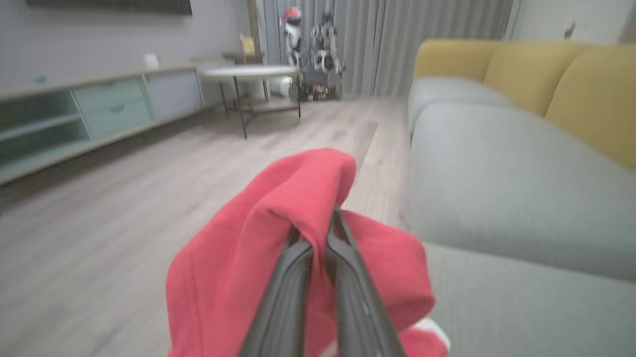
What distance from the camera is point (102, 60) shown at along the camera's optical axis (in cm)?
163.2

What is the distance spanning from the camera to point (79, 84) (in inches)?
49.22

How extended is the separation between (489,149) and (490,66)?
198.2 cm

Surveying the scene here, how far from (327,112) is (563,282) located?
247.5 cm

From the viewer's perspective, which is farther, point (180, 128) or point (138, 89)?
point (180, 128)

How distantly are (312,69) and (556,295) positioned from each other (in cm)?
327.7

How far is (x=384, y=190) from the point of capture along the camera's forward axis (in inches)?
48.65

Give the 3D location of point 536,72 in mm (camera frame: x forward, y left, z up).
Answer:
(1300, -1226, 657)

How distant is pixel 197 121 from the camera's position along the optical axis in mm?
2334

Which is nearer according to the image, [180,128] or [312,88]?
[180,128]

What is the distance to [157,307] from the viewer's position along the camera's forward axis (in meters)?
0.69

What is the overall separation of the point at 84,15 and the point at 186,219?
65.37 inches

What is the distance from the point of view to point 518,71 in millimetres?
1515

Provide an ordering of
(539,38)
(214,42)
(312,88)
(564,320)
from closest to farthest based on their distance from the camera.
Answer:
1. (564,320)
2. (539,38)
3. (214,42)
4. (312,88)

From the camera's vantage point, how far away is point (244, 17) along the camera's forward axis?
299.0 centimetres

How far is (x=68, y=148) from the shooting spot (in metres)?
1.31

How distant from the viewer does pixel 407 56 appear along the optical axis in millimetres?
3155

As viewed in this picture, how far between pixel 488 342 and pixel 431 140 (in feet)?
2.58

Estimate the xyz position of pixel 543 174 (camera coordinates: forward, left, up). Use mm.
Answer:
(567, -546, 35)

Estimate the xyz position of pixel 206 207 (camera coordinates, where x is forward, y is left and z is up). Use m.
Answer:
(1.113, 0.513, -0.084)

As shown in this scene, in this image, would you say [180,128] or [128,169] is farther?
[180,128]

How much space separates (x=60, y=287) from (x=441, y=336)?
42.98 inches

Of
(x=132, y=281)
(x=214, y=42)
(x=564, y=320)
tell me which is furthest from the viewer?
(x=214, y=42)
